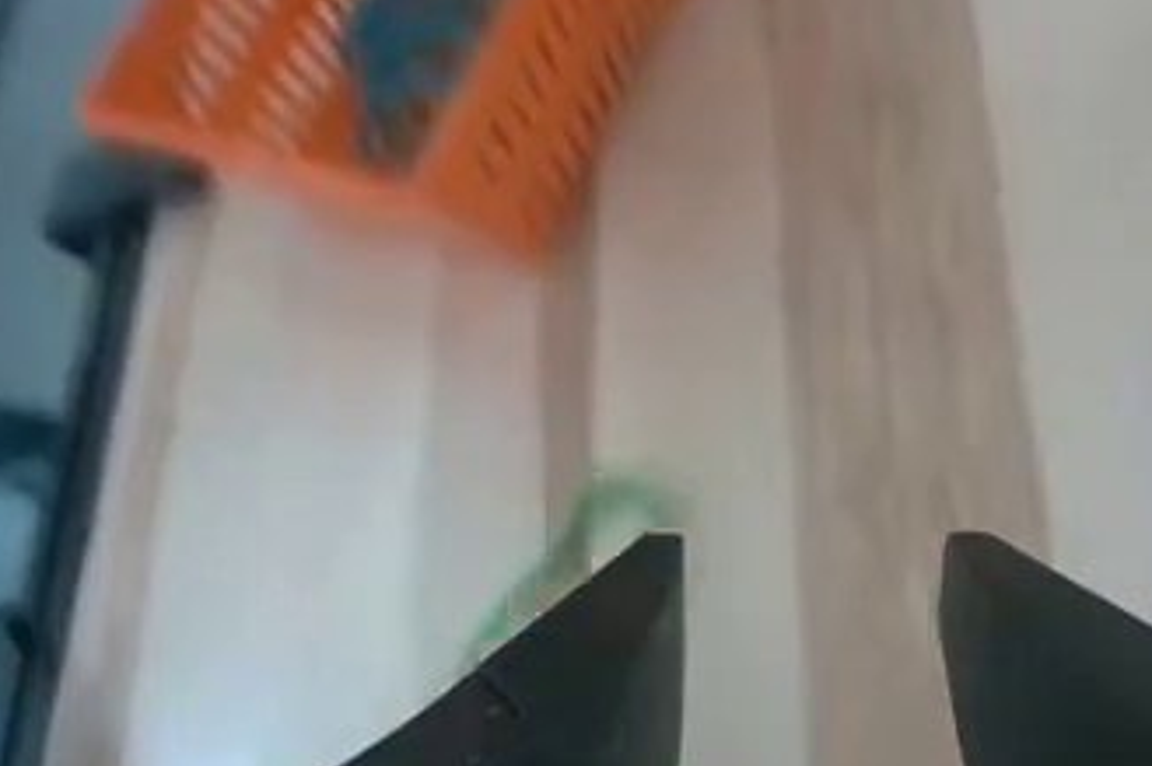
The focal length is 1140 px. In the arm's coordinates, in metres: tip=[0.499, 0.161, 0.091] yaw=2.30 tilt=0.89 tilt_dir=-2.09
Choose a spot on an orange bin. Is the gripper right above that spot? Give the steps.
Orange bin: at (225, 92)
Going straight down, the gripper lands at: (981, 740)
Gap right in the picture ≈ -0.166 m
Gap up in the picture ≈ 0.161 m
Picture right, in the arm's axes = (cos(yaw), sin(yaw)) = (cos(2.30), sin(2.30)) = (-0.666, 0.746)
Picture up, in the arm's axes = (-sin(yaw), cos(yaw)) = (-0.746, -0.666)
Move = gap right * picture right + gap up * picture up = -0.166 * (-0.666, 0.746) + 0.161 * (-0.746, -0.666) = (-0.010, -0.231) m
New position = tip + move = (0.499, 0.161) + (-0.010, -0.231) = (0.489, -0.070) m
Length of the move = sqrt((-0.010)^2 + (-0.231)^2) = 0.231 m
Lined up (within 0.02 m)? 0.231 >= 0.02, so no
